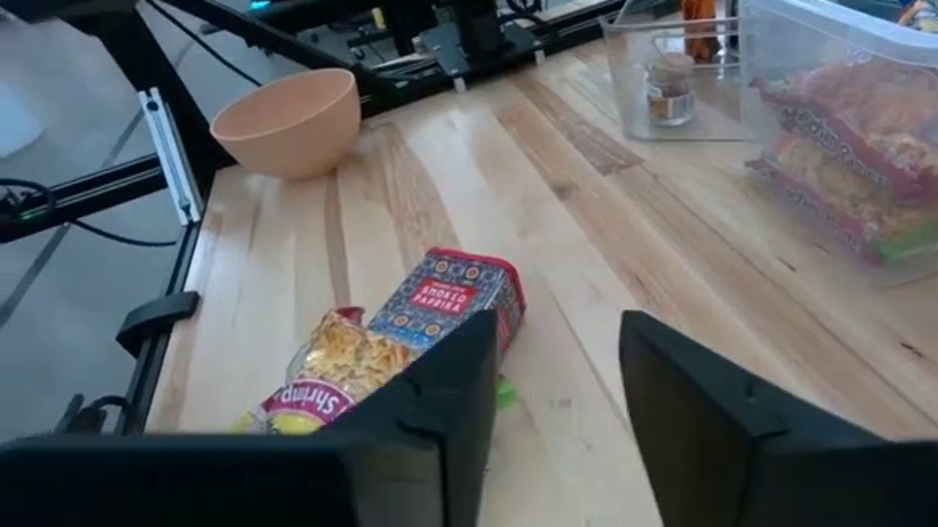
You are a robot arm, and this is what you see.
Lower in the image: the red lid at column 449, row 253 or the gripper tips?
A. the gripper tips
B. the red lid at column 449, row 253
A. the gripper tips
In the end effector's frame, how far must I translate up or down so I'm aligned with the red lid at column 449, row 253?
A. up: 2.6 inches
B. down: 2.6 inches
B. down: 2.6 inches
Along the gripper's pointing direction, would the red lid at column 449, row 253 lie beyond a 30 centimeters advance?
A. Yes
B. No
B. No
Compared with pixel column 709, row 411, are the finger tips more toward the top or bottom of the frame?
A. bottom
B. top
B. top
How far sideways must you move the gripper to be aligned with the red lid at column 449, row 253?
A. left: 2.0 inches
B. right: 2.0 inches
A. left: 2.0 inches
